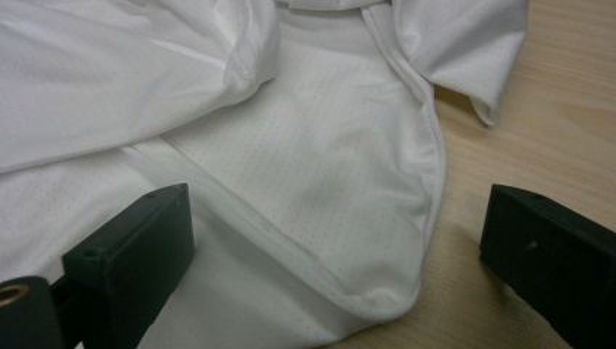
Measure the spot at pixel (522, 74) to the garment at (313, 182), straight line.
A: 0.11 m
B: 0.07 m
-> A
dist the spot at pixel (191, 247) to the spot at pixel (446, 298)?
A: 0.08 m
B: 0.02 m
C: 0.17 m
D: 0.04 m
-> A
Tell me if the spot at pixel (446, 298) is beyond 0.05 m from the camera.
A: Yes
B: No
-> A
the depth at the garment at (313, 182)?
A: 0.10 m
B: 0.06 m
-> A
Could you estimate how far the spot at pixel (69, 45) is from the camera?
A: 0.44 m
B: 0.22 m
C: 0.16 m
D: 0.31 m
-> C
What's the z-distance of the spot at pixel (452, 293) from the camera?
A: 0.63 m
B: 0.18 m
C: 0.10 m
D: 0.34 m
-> C
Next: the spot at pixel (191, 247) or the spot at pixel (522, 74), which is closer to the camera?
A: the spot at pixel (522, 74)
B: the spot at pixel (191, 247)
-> B
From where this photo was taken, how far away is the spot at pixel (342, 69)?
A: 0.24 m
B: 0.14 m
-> B
